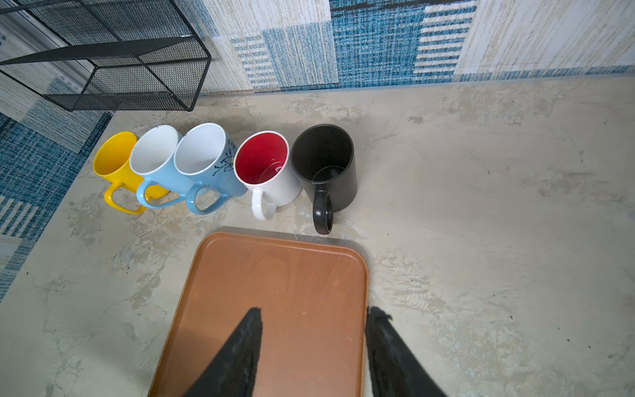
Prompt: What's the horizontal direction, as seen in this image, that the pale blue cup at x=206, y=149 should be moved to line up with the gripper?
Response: right

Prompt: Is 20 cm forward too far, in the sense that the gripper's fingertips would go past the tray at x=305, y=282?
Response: yes

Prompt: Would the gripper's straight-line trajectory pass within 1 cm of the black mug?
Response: no

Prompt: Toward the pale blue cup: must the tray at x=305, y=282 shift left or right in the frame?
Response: left

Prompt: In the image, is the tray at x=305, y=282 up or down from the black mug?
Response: down

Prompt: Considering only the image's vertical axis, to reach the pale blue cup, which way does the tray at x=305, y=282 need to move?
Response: up

